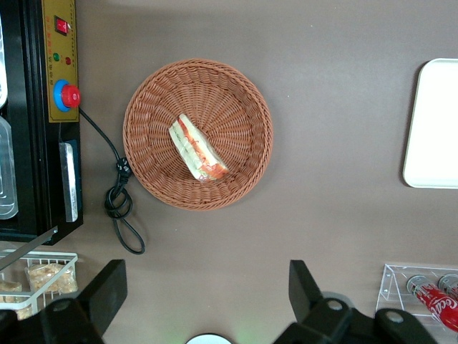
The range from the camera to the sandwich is 20 inches.
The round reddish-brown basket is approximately 12 inches in width.
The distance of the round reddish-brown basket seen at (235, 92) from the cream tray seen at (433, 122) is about 17 inches.
